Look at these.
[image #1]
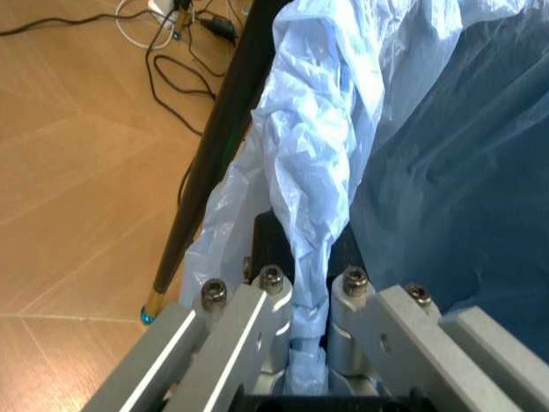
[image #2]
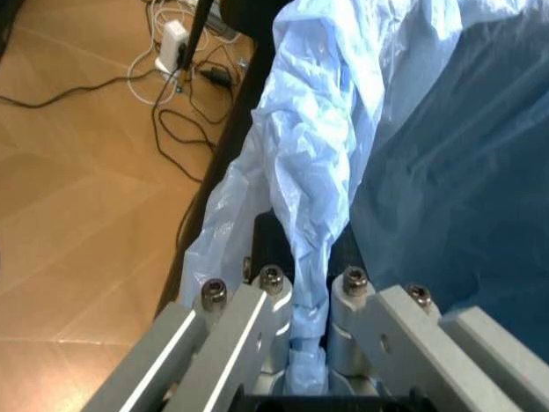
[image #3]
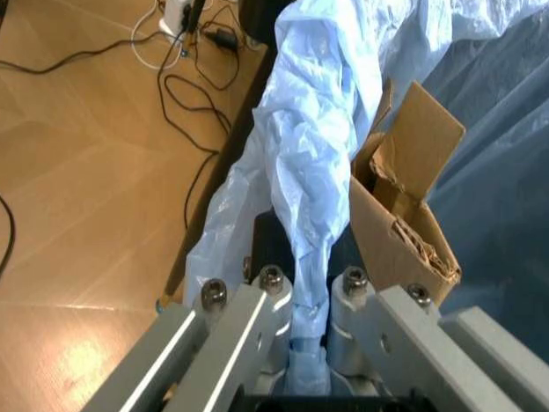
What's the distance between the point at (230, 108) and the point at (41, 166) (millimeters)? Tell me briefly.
Looks like 633 millimetres.

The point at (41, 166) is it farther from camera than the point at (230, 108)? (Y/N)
N

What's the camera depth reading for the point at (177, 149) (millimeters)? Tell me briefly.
Depth: 989 millimetres.

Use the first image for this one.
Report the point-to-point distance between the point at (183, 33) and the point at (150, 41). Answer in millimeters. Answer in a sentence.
It comes to 145 millimetres.

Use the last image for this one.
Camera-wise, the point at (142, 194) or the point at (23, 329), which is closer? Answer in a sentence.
The nearer one is the point at (23, 329).

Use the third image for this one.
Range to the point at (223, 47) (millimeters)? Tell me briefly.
1259 millimetres, roughly.

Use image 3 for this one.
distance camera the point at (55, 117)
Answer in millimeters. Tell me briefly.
About 849 millimetres.

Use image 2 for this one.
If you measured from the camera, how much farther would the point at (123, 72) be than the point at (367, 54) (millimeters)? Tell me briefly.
Close to 995 millimetres.

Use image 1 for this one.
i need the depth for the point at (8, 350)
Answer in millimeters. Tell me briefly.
Roughly 479 millimetres.

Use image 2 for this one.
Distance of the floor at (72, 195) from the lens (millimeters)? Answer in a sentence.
That's 826 millimetres.

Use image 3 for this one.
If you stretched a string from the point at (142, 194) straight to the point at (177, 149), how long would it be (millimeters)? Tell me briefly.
roughly 176 millimetres

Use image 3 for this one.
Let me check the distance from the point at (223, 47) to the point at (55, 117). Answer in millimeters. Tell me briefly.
Estimated: 678 millimetres.

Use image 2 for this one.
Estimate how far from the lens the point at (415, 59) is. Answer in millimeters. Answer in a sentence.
That's 130 millimetres.

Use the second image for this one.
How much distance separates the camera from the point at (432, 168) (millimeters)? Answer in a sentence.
The point at (432, 168) sits about 174 millimetres away.

